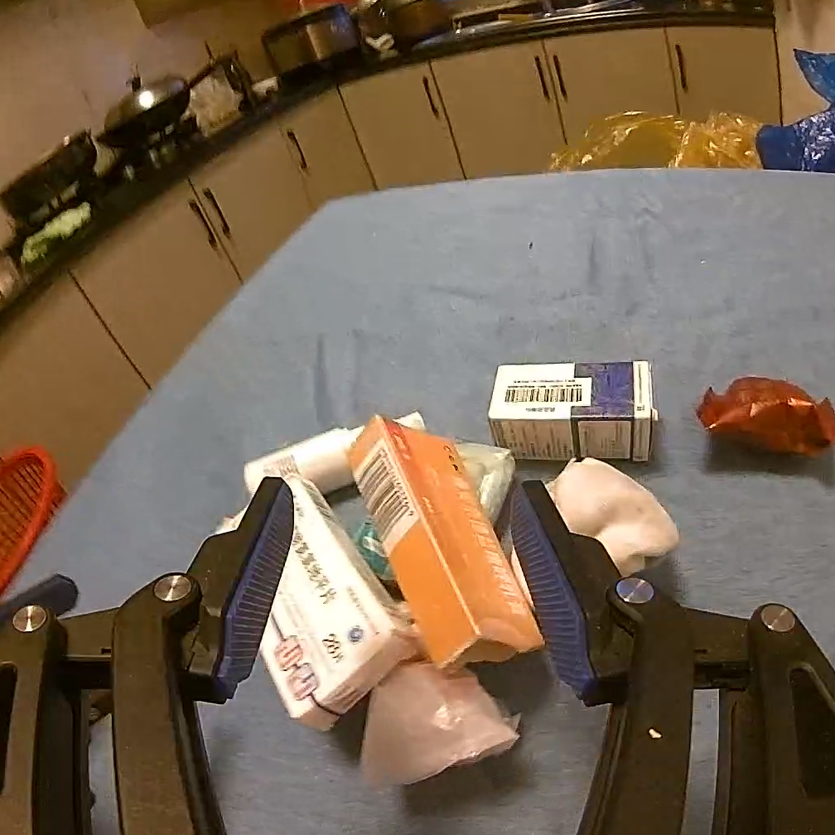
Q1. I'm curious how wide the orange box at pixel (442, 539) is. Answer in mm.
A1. 37

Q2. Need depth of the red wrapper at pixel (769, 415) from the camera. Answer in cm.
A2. 18.1

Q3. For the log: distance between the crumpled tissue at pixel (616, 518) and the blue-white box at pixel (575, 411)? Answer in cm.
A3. 6.8

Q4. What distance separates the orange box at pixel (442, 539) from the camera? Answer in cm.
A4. 15.3

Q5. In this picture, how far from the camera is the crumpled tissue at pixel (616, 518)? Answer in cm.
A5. 15.4

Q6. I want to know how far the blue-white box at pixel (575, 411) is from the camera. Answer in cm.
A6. 21.5

